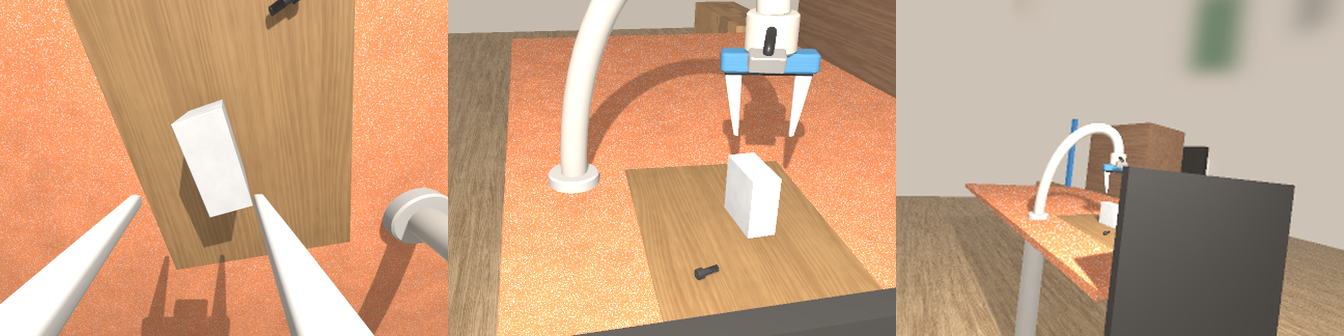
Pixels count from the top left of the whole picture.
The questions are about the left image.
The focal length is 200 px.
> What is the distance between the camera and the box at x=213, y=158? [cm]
18.1
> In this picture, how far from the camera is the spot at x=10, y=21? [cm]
22.5
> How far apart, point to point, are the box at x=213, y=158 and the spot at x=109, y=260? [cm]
31.2
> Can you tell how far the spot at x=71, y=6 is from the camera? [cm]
21.9
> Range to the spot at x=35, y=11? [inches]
8.7
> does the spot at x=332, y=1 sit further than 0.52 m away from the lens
No.
